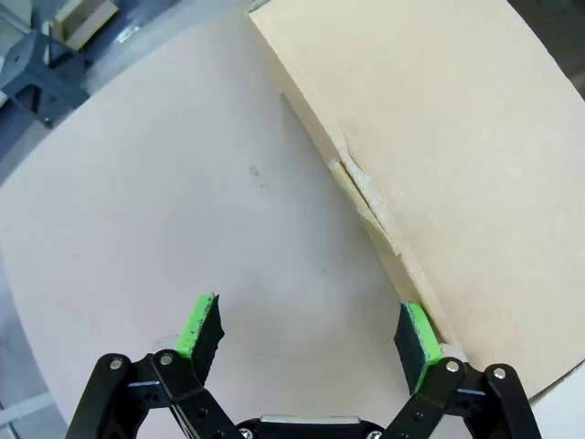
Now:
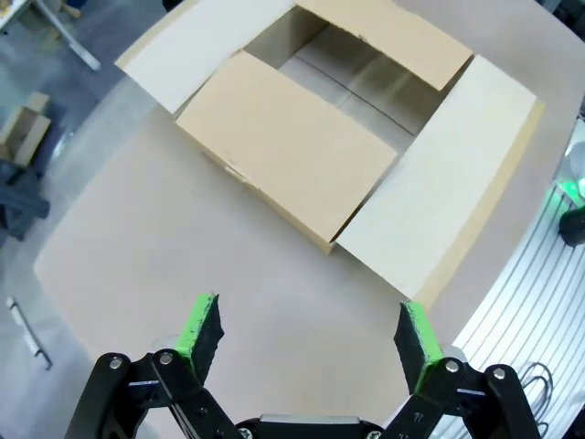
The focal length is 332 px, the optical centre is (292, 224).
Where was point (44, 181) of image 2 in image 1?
[90, 72]
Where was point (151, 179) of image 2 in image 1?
[186, 121]
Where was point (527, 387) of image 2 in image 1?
out of view
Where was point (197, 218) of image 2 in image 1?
[248, 225]
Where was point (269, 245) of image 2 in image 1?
[364, 326]
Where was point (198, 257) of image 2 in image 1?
[228, 298]
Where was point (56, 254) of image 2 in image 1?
[20, 193]
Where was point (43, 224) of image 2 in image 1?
[76, 117]
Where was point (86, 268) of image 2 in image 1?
[50, 233]
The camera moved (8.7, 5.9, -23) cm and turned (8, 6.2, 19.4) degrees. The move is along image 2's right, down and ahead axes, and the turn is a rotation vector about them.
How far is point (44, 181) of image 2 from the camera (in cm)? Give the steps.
In image 1: (90, 72)
Lens distortion: too large to triangulate
Depth ≈ 154.2 cm
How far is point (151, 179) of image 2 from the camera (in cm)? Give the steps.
In image 1: (186, 121)
Lens distortion: too large to triangulate
Depth ≈ 48.9 cm
